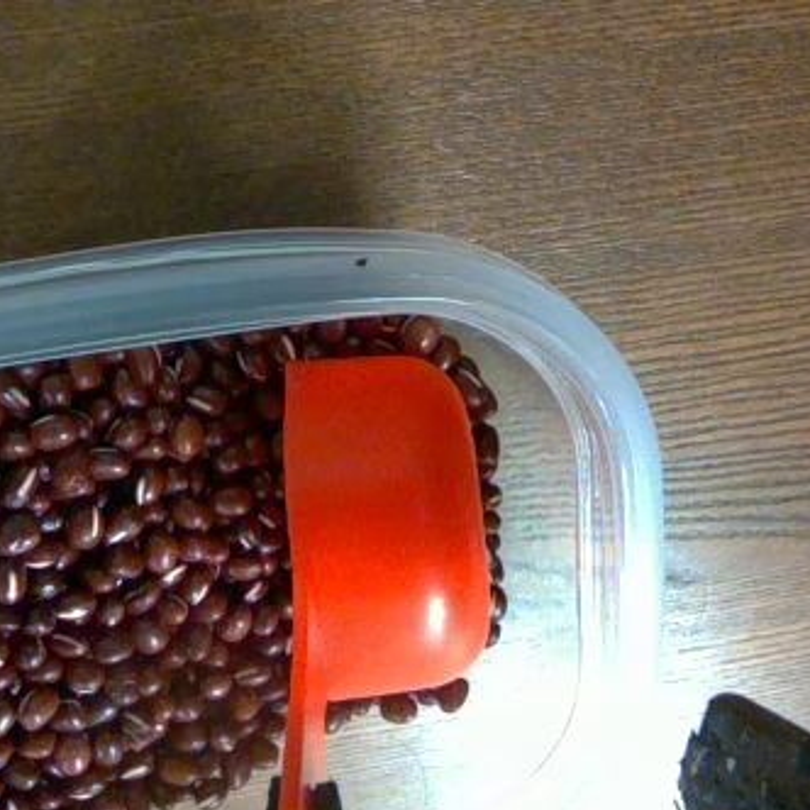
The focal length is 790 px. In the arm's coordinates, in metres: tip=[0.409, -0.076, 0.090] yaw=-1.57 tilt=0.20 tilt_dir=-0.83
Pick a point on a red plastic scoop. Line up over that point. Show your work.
Red plastic scoop: at (379, 447)
Going straight down, the gripper lands at: (281, 552)
Gap right in the image ≈ 0.014 m
Gap up in the image ≈ 0.022 m
Image right, in the arm's axes = (cos(yaw), sin(yaw)) = (cos(-1.57), sin(-1.57)) = (0.001, -1.000)
Image up, in the arm's axes = (-sin(yaw), cos(yaw)) = (1.000, 0.001)
Move = gap right × image right + gap up × image up = 0.014 × (0.001, -1.000) + 0.022 × (1.000, 0.001) = (0.022, -0.014) m
New position = tip + move = (0.409, -0.076) + (0.022, -0.014) = (0.431, -0.090) m
Distance to move = √(0.022² + (-0.014)²) = 0.026 m
Lined up before moving (within 0.02 m)? 0.026 ≥ 0.02, so no
